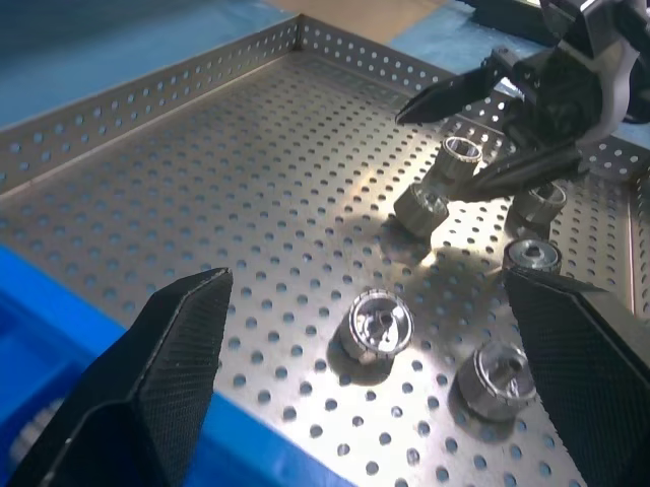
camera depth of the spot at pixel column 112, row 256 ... 25 cm
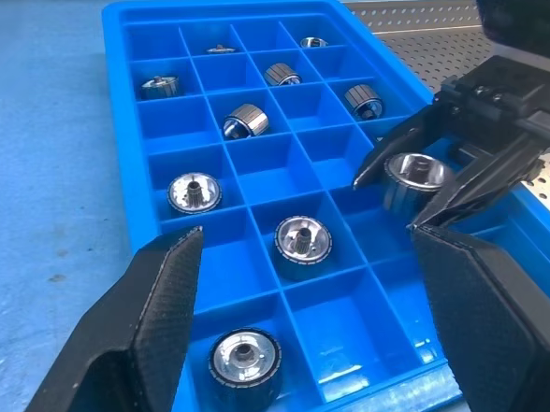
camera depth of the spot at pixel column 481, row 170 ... 19 cm
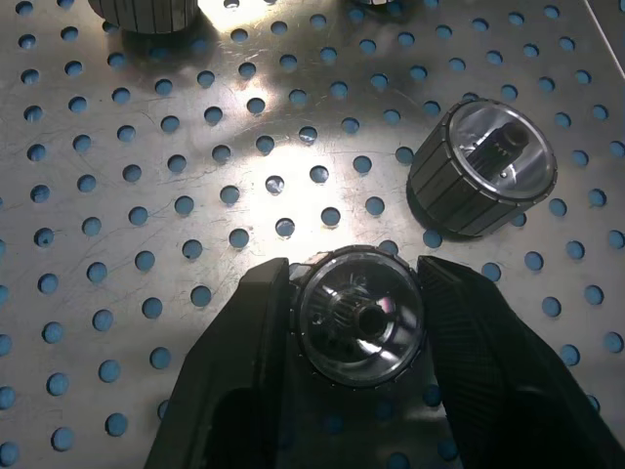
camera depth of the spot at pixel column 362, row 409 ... 11 cm
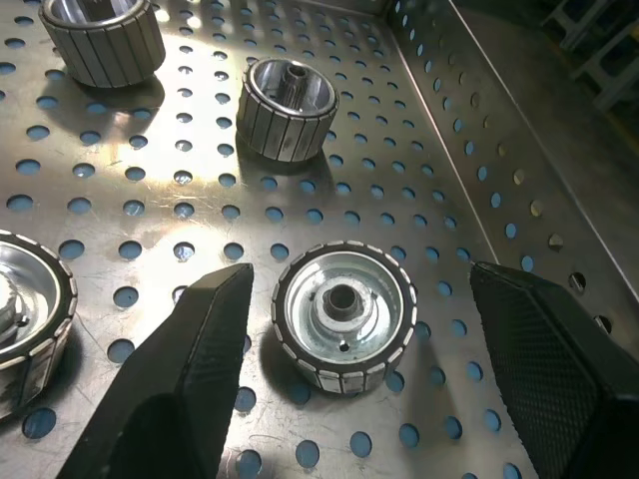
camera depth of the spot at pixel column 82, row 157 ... 13 cm
